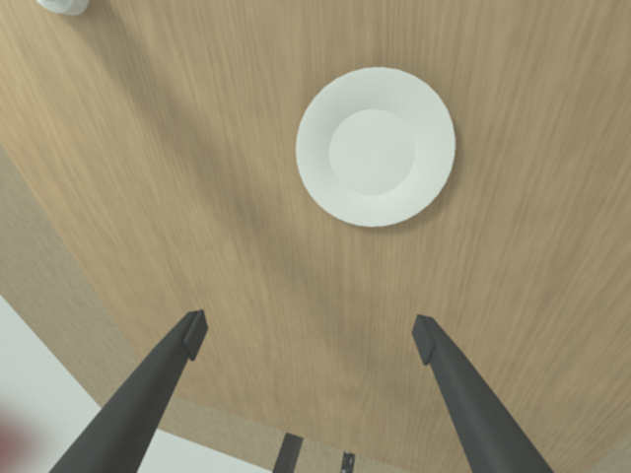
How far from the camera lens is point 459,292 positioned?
37.9cm

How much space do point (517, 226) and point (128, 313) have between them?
84.5cm

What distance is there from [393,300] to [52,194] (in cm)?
68.2

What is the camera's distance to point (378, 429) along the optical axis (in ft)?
2.068

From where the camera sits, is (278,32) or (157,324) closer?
(278,32)

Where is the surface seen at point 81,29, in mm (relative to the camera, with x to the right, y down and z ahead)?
(-300, -266, 345)

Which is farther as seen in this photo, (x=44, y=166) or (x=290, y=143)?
(x=44, y=166)

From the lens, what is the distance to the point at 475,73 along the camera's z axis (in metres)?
0.254

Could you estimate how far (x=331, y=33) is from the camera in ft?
0.888

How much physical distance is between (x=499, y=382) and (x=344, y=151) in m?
0.453

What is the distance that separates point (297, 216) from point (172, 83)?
0.235 metres

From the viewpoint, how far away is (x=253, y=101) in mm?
328

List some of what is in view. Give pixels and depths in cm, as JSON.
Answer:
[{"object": "plate", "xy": [375, 147], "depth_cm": 31.0}]

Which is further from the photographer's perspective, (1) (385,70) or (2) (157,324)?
(2) (157,324)

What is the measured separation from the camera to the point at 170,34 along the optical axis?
0.317m

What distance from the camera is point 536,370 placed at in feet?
1.342

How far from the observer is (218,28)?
0.298 m

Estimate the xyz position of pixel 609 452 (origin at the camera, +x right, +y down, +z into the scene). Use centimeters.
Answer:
(180.8, 133.0, 165.7)
